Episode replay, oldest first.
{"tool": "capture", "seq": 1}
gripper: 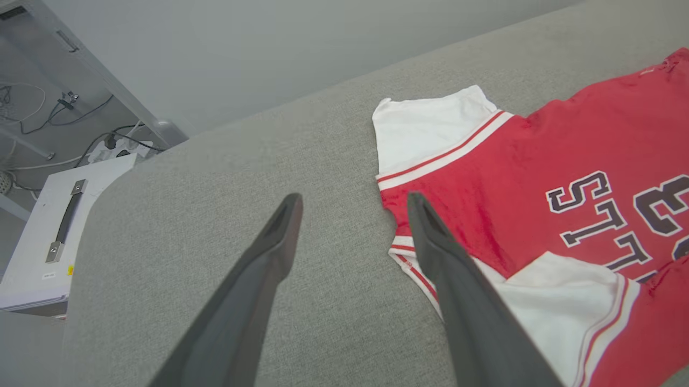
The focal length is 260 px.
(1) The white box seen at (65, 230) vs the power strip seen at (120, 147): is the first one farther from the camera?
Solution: no
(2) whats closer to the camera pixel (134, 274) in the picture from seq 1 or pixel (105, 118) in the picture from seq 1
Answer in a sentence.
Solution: Depth-wise, of pixel (134, 274) in the picture from seq 1 and pixel (105, 118) in the picture from seq 1, the nearer is pixel (134, 274) in the picture from seq 1.
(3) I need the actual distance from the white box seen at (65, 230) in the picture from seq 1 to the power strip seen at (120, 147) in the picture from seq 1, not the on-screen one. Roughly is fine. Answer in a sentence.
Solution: A straight line from the white box seen at (65, 230) in the picture from seq 1 to the power strip seen at (120, 147) in the picture from seq 1 would be 427 millimeters long.
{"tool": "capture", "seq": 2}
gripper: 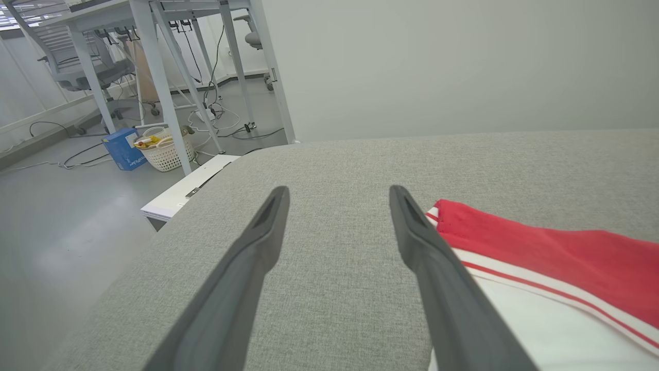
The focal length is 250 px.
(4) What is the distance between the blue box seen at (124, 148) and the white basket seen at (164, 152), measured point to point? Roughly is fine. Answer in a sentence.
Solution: The Euclidean distance from the blue box seen at (124, 148) to the white basket seen at (164, 152) measures 318 millimeters.
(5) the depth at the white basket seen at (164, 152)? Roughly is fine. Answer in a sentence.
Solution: The white basket seen at (164, 152) has a depth from the camera of 1283 millimeters.
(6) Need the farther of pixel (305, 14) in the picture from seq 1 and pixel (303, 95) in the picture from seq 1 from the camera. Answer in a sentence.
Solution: Out of pixel (305, 14) in the picture from seq 1 and pixel (303, 95) in the picture from seq 1, the one further from the camera is pixel (303, 95) in the picture from seq 1.
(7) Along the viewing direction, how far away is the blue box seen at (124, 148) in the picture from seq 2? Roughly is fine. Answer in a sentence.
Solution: Measured from the camera, the blue box seen at (124, 148) in the picture from seq 2 is 1380 millimeters away.
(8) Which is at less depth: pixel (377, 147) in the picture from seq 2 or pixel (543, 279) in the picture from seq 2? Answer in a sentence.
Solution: Comparing pixel (377, 147) in the picture from seq 2 and pixel (543, 279) in the picture from seq 2, the smaller distance from the camera belongs to pixel (543, 279) in the picture from seq 2.
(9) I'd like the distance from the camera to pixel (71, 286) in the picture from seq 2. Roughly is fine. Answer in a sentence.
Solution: The photo places pixel (71, 286) in the picture from seq 2 at a depth of 854 millimeters.
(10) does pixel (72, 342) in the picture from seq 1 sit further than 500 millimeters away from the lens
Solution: no
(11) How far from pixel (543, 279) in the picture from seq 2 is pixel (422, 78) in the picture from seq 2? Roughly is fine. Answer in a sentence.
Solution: Measured in 3D, the distance from pixel (422, 78) in the picture from seq 2 to pixel (543, 279) in the picture from seq 2 is 520 millimeters.
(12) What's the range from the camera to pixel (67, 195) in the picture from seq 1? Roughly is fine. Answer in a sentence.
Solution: The range from the camera to pixel (67, 195) in the picture from seq 1 is 606 millimeters.
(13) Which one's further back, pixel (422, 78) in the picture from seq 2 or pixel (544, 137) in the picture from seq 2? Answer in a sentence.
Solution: In terms of distance to the camera, between pixel (422, 78) in the picture from seq 2 and pixel (544, 137) in the picture from seq 2 the larger belongs to pixel (422, 78) in the picture from seq 2.
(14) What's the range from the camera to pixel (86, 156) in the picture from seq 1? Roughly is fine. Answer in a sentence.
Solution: The camera depth at pixel (86, 156) in the picture from seq 1 is 931 millimeters.
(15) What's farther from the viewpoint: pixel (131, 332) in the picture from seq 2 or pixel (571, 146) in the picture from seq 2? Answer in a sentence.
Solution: Of the pair pixel (131, 332) in the picture from seq 2 and pixel (571, 146) in the picture from seq 2, the one farther out is pixel (571, 146) in the picture from seq 2.
